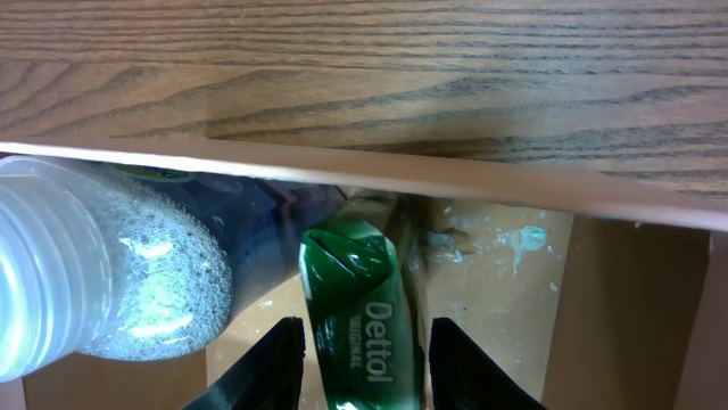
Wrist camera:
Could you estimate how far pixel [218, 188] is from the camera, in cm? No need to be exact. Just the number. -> 11
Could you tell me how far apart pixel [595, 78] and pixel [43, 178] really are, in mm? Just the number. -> 178
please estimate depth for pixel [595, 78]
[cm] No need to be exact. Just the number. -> 14
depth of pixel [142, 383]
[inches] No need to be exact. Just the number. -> 7
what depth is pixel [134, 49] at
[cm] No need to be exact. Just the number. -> 20
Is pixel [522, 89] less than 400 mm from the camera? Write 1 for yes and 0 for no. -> 1
